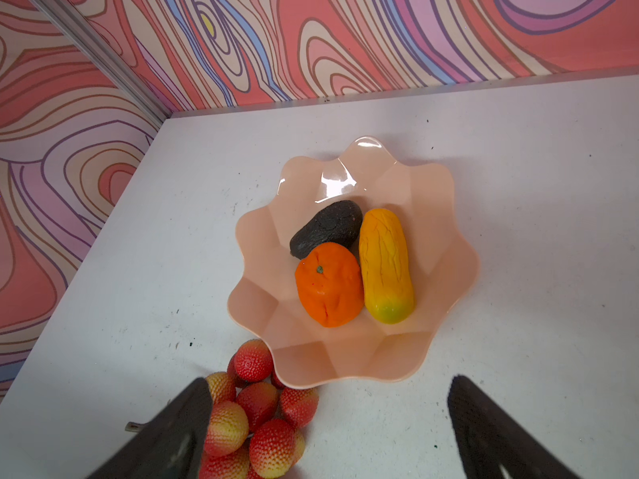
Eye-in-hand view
Input: Depth of the black avocado at (325,228) from the viewer?
1) 0.30 m
2) 0.14 m
Output: 1
Input: Of point (461,266) and point (85,113), which is a longer way from the camera?
1) point (461,266)
2) point (85,113)
Output: 2
Input: Estimate the distance from the camera to point (308,36).
1) 0.27 m
2) 0.42 m
Output: 2
Input: Please tell me whether point (162,436) or point (568,361) is farther from the camera.
1) point (568,361)
2) point (162,436)
Output: 1
Input: Determine the distance from the peach fruit bowl at (331,364) to the yellow-orange elongated fruit at (385,266).
1) 0.02 m
2) 0.04 m
3) 0.10 m
4) 0.06 m
Output: 3
Input: Judge whether the peach fruit bowl at (331,364) lies more than 0.6 m away from the camera.
1) No
2) Yes
Output: 1
Input: From where this photo was taken, how far away is the yellow-orange elongated fruit at (385,266)?
1) 0.55 m
2) 0.26 m
Output: 2
